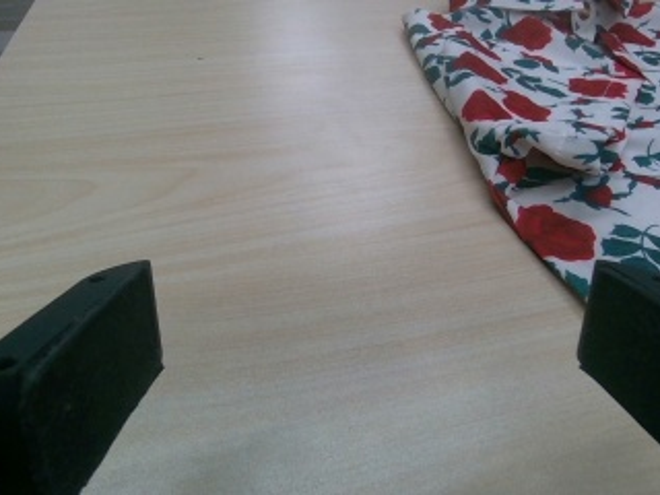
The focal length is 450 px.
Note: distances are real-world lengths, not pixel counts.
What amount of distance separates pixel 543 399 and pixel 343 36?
28.6 cm

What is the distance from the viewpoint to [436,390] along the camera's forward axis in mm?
131

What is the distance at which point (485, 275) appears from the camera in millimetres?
165

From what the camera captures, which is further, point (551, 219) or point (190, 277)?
point (551, 219)

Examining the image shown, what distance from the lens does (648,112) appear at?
25.1 cm

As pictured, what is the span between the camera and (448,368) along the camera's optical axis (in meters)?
0.137

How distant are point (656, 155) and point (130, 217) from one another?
0.252 m

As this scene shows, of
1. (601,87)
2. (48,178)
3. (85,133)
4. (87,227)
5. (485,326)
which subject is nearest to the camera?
(485,326)

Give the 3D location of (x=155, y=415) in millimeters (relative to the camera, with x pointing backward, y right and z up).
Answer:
(-122, -48, -46)

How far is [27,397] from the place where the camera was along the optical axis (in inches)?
2.12

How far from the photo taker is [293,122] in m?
0.237

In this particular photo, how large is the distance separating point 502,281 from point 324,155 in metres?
0.101

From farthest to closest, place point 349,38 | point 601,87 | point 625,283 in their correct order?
point 349,38
point 601,87
point 625,283

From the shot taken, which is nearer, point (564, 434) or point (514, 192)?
point (564, 434)

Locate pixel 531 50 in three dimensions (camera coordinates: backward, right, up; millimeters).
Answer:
(-315, 141, 139)

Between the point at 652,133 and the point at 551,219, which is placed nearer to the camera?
the point at 551,219

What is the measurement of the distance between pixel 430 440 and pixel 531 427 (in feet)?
0.096

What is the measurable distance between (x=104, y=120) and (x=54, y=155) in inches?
1.38

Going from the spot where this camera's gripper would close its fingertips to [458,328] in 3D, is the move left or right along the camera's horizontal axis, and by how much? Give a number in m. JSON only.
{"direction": "right", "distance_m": 0.034}

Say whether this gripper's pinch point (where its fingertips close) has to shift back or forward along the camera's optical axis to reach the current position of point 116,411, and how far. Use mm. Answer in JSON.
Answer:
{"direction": "back", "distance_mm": 40}

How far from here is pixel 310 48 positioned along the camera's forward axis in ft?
1.016

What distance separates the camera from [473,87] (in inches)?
8.96

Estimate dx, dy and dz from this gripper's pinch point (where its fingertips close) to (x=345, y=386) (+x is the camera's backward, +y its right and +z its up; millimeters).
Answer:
(-18, -4, -33)

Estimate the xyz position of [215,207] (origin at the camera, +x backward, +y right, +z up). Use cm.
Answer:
(-18.6, -4.8, 1.7)

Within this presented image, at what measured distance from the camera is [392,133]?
0.234 metres

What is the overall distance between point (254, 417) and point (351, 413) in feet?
0.089

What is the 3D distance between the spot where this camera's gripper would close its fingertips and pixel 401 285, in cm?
5.0
